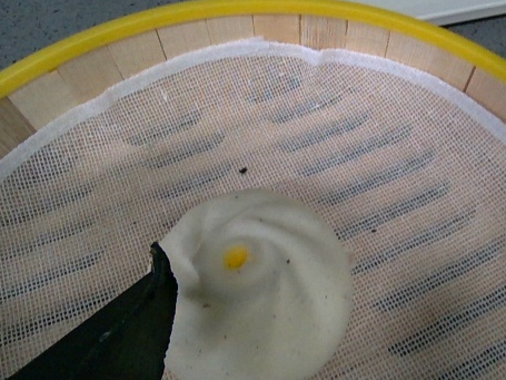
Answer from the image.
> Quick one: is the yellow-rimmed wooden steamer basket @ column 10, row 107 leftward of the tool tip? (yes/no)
yes
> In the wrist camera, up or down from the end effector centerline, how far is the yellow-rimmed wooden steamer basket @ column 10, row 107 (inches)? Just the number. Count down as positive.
-0.9
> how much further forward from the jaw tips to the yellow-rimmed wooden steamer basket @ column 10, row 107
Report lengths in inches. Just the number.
2.2
